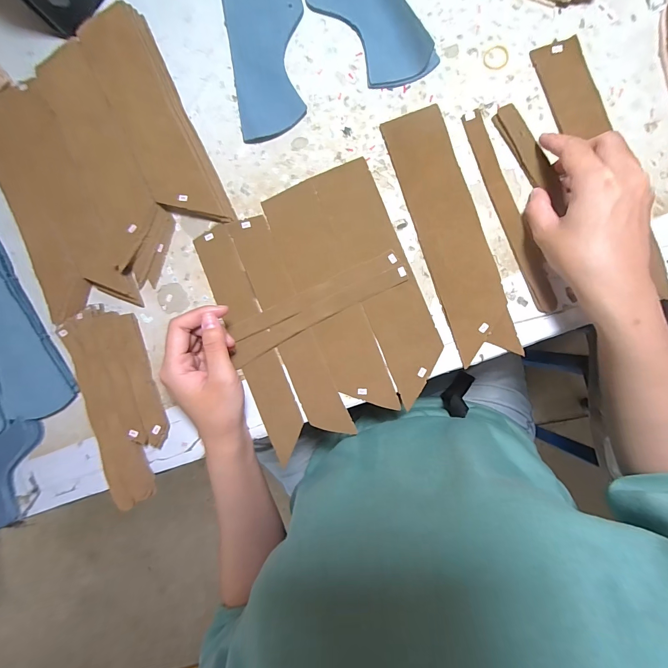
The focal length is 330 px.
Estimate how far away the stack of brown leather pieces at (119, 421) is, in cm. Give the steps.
Opposite edges: (89, 308), (150, 495)
Physical span ≈ 19.4 cm
Span in pixels = √((150 − 89)² + (495 − 308)²) = 197 px
Distance from the camera = focal length × physical span / span in pixels = 330 × 19.4 / 197 = 32.5 cm
